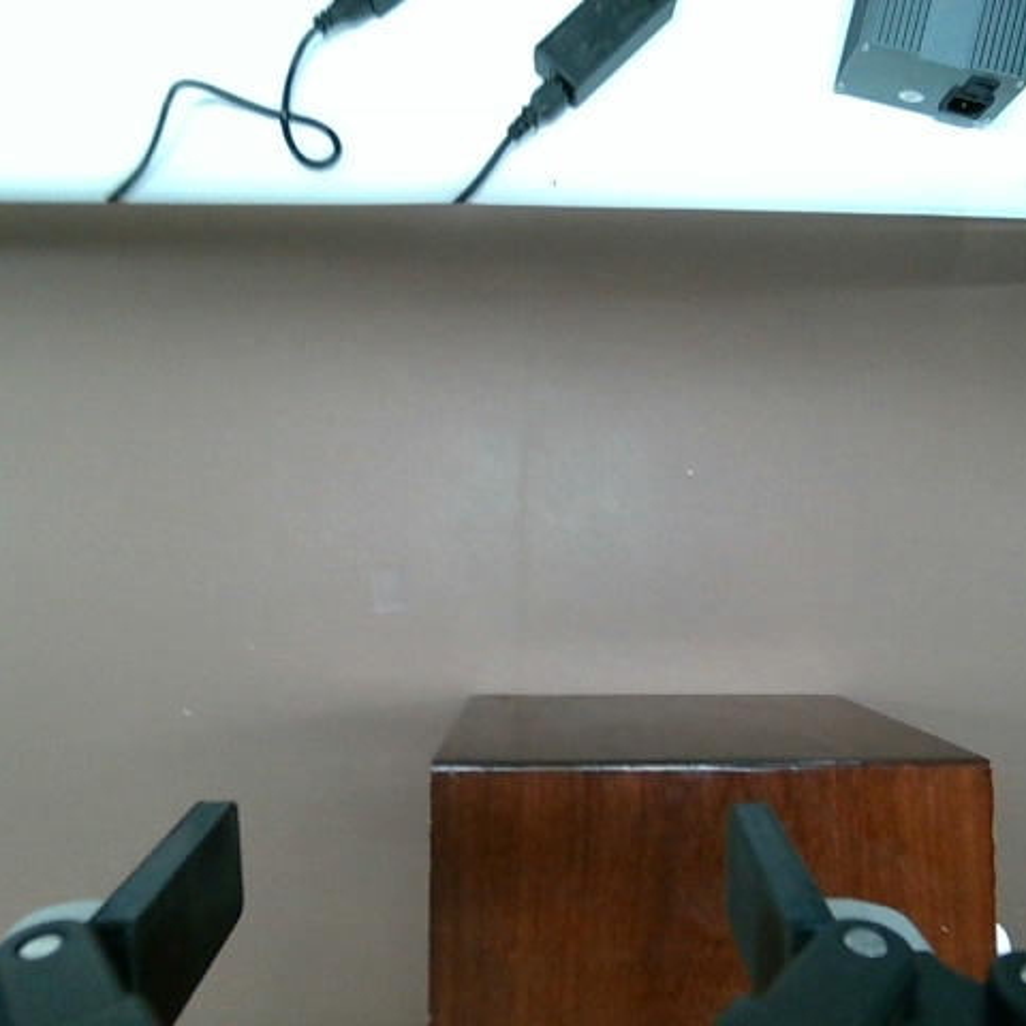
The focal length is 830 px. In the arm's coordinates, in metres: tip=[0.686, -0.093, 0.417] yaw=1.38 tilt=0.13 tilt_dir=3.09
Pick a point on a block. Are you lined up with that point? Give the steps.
Block: pixel (578, 888)
Where the gripper would land: (532, 633)
Gap right in the image ≈ 0.024 m
Gap up in the image ≈ -0.094 m
Image right, in the arm's axes = (cos(yaw), sin(yaw)) = (cos(1.38), sin(1.38)) = (0.190, 0.982)
Image up, in the arm's axes = (-sin(yaw), cos(yaw)) = (-0.982, 0.190)
Move = gap right * image right + gap up * image up = 0.024 * (0.190, 0.982) + (-0.094) * (-0.982, 0.190) = (0.097, 0.006) m
Goal = tip + move = (0.686, -0.093) + (0.097, 0.006) = (0.783, -0.087) m
Distance to move = sqrt(0.097^2 + 0.006^2) = 0.097 m
Lined up (within 0.02 m)? 0.097 >= 0.02, so no
